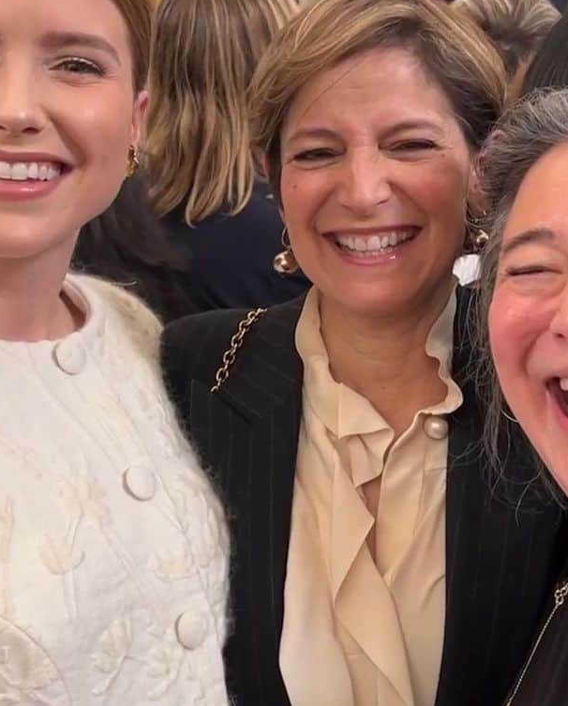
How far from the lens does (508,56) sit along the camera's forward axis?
3700 mm

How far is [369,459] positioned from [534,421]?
424 millimetres

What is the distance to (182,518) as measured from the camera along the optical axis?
1.58 metres

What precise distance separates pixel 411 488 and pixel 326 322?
11.8 inches

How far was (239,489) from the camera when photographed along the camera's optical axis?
176 centimetres

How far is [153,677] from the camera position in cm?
145

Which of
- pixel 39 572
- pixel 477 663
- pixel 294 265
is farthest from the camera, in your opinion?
pixel 294 265

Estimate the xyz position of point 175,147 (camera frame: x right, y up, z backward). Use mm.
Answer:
(-245, 464, -2908)

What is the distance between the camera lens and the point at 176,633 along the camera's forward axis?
1492mm

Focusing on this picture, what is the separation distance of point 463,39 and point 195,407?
0.65 meters

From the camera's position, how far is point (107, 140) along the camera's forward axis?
4.75 feet

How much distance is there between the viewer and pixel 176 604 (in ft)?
4.91

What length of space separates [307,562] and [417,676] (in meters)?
0.21

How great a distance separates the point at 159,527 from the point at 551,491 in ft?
1.71

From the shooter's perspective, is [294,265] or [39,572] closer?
[39,572]

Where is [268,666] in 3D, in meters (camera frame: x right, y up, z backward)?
(-0.02, -0.40, -1.70)

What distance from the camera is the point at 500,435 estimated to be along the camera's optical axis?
5.63 ft

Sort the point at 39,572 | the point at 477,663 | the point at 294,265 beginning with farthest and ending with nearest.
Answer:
the point at 294,265 > the point at 477,663 > the point at 39,572

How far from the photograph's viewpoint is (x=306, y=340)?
1.90 meters

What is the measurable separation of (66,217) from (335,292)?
1.67 feet

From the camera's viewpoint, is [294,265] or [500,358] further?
[294,265]

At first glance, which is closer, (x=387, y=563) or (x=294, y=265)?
(x=387, y=563)

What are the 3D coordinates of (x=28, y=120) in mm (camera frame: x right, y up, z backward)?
(-270, 246, -1364)
